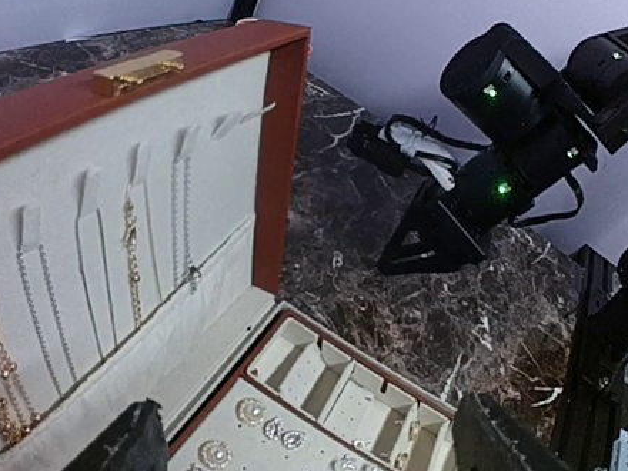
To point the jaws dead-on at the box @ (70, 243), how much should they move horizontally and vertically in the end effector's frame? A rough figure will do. left 79 millimeters, up 3 millimeters
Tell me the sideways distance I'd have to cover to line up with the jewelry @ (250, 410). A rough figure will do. left 29 millimeters
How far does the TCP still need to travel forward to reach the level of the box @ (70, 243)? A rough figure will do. 63 millimeters
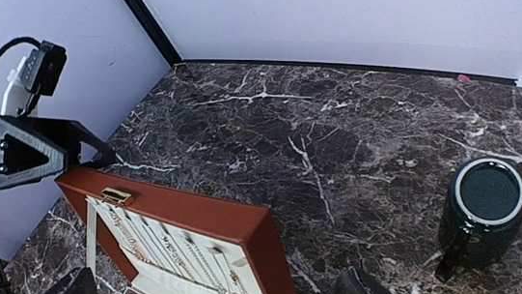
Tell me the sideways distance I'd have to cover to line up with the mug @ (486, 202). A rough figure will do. right 235 millimeters
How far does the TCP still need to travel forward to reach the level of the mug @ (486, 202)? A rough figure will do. 101 millimeters
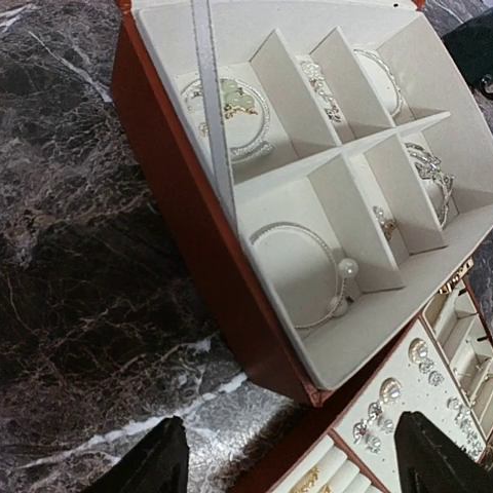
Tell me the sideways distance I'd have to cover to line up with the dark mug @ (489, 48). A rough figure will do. right 234 millimeters
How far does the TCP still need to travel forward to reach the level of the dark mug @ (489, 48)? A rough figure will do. 323 millimeters
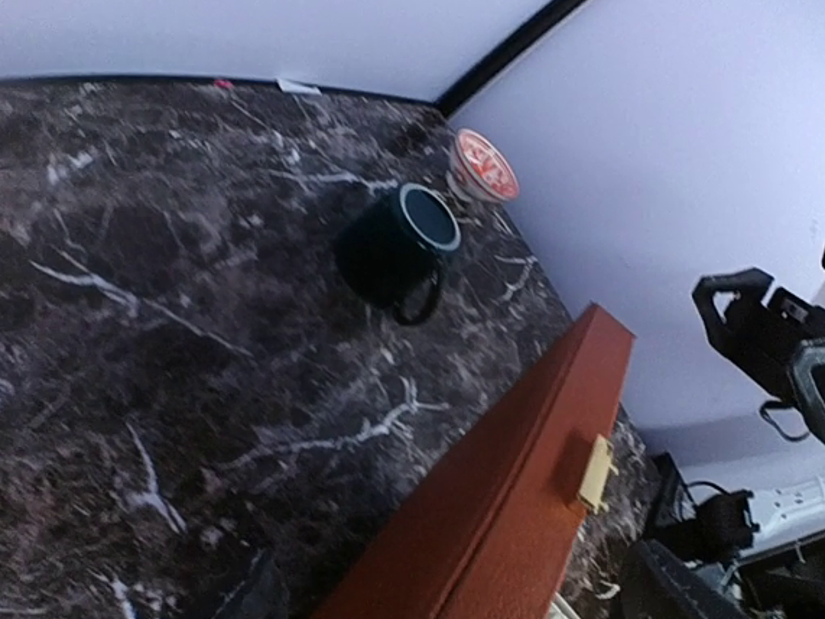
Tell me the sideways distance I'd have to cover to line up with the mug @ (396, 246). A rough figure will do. left 44 millimeters
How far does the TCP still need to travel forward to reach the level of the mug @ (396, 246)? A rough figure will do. 331 millimeters
